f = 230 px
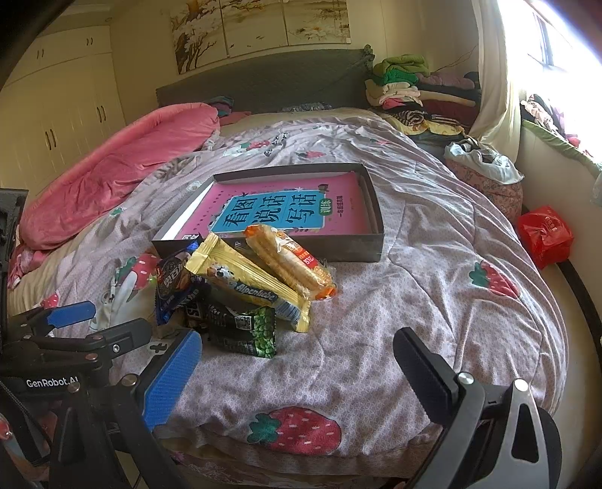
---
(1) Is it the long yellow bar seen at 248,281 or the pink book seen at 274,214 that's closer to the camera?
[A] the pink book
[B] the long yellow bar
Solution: B
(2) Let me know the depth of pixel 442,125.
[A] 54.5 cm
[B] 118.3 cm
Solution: B
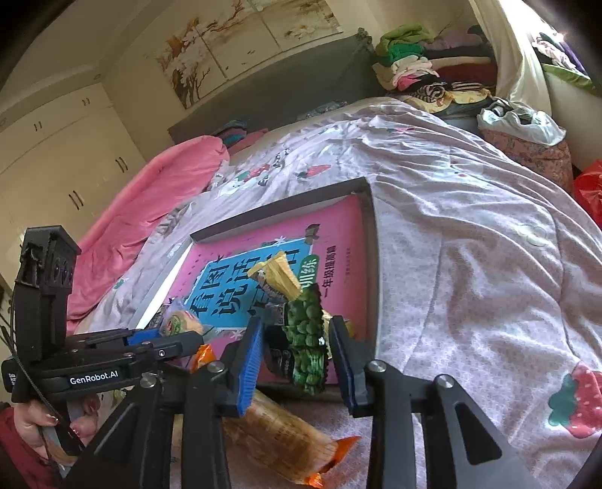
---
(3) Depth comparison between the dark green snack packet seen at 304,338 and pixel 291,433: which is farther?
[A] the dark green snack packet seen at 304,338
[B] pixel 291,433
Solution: A
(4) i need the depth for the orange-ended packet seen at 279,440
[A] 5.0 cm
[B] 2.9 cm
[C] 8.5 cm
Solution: C
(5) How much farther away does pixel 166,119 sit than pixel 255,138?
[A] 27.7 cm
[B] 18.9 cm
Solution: A
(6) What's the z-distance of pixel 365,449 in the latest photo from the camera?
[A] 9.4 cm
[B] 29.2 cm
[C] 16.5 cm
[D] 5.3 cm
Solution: A
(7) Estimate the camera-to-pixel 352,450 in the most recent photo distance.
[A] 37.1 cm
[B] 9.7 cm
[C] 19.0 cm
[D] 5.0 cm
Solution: B
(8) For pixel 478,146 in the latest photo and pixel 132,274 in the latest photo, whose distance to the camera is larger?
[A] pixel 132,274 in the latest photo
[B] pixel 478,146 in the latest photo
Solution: A
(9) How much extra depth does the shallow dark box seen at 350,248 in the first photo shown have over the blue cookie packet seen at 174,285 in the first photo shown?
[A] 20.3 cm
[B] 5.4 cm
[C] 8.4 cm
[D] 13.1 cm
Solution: B
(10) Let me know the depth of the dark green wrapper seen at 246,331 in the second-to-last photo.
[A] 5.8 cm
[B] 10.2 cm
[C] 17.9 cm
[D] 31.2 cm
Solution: C
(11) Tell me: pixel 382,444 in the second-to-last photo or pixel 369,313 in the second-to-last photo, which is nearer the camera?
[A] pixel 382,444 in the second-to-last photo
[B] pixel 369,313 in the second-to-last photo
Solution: A
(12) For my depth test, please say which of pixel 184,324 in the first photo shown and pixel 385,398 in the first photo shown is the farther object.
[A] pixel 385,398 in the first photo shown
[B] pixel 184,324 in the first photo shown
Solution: B
